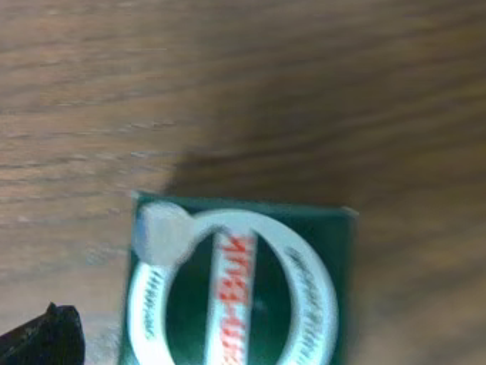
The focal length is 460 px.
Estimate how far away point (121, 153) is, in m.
0.155
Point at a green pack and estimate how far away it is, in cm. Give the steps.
Position in the image: (230, 362)
Opposite edges: (126, 306), (344, 324)
Size in pixels = √((344 − 126)² + (324 − 306)²) = 219 px
True size ≈ 5.9 cm
Depth = focal length × true size ÷ size in pixels = 460 × 5.9 ÷ 219 = 12.4 cm
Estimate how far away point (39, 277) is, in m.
0.152
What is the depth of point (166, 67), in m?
0.157
